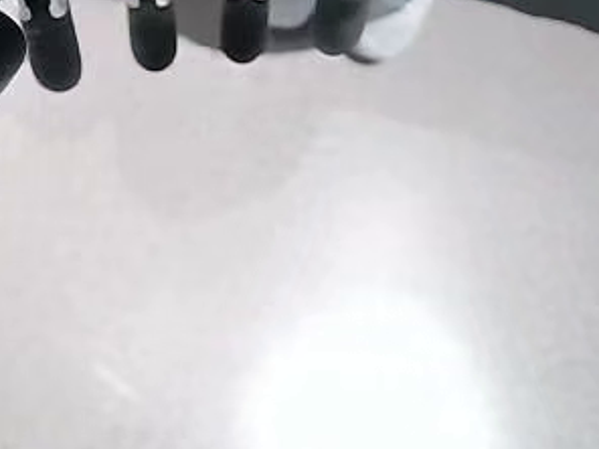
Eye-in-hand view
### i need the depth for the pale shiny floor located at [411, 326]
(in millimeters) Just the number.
694

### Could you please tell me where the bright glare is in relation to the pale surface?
The bright glare is on the pale surface, towards the bottom of the view.

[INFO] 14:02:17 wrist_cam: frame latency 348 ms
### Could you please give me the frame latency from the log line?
348 ms

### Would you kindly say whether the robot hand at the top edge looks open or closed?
The hand looks open, with its fingers extended and spread apart.

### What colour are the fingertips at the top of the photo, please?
The fingertips are black.

